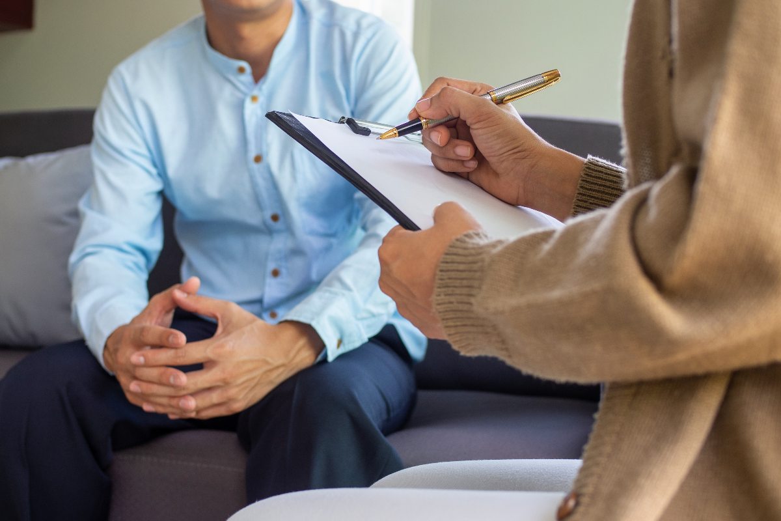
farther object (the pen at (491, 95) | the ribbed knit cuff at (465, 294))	The pen.
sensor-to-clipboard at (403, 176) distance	0.843 metres.
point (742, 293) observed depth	0.621 metres.
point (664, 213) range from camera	0.636 metres.
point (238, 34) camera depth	1.285 metres.
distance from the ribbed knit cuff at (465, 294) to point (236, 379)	0.434 metres.
